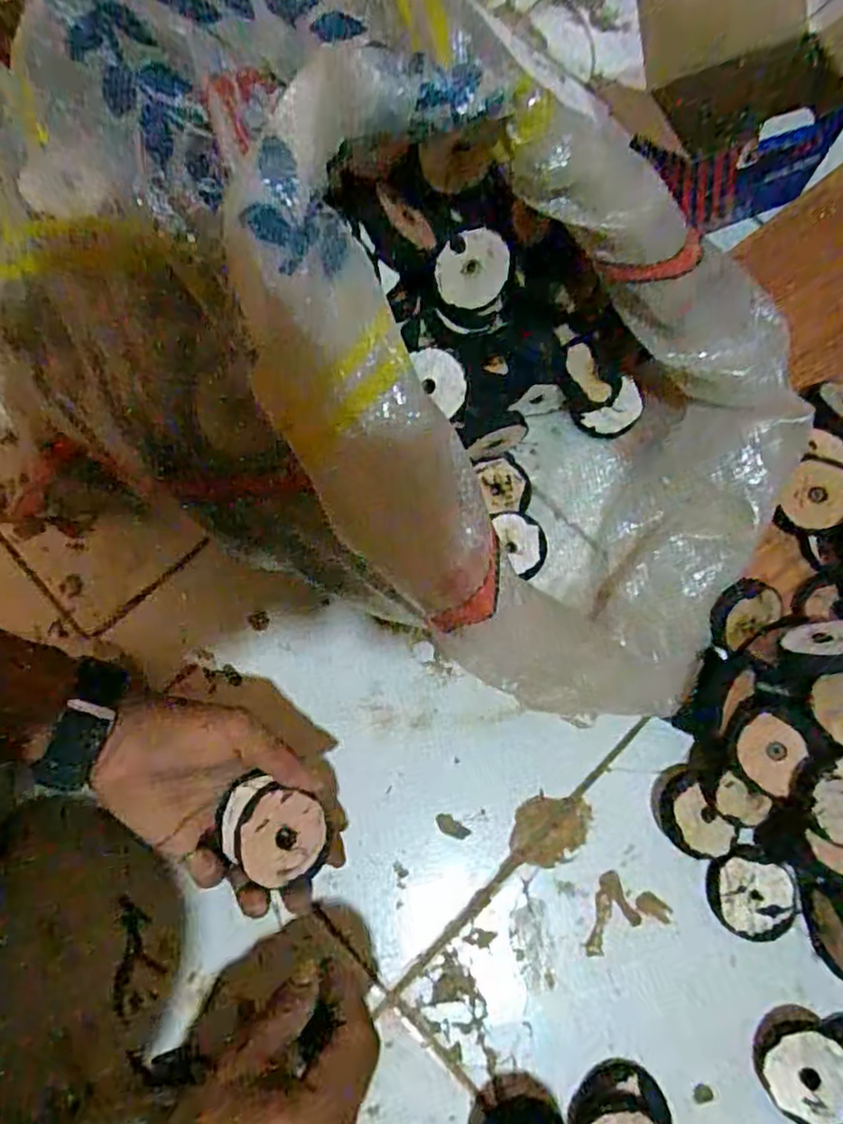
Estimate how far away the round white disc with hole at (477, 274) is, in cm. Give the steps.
Endpoints: (473, 229), (473, 311)
Physical size ≈ 5.1 cm
Size in the image = 311 - 229 = 82 px
Focal length ≈ 690 px
Depth = focal length · physical size / size in the image = 690 · 5.1 / 82 = 42.9 cm
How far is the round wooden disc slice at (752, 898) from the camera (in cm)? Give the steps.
Endpoints: (706, 897), (798, 897)
Physical size ≈ 5.6 cm
Size in the image = 798 - 706 = 92 px
Depth = focal length · physical size / size in the image = 690 · 5.6 / 92 = 42.0 cm
